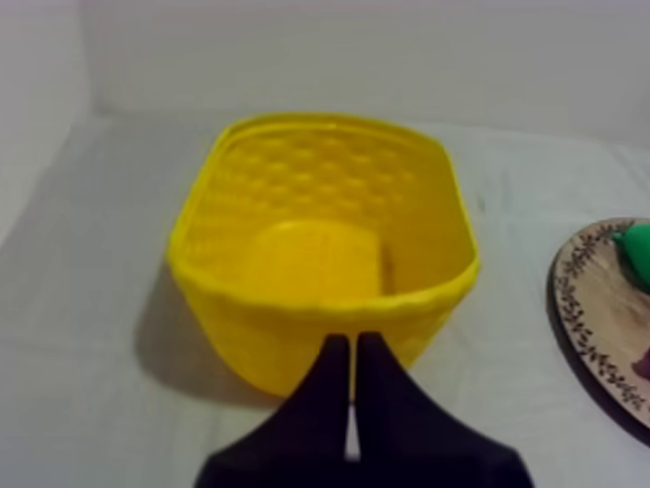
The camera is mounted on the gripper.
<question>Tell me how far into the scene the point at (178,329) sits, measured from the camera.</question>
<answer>392 mm</answer>
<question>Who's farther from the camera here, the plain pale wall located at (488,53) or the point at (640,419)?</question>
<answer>The plain pale wall located at (488,53)</answer>
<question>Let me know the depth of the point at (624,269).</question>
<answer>464 mm</answer>
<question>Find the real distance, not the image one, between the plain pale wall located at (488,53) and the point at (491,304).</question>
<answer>400 mm</answer>
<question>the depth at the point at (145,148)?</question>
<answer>617 mm</answer>
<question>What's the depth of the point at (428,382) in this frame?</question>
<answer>363 mm</answer>
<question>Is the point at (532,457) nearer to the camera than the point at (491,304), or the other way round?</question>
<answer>The point at (532,457)</answer>
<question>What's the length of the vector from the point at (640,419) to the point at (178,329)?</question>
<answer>375 mm</answer>
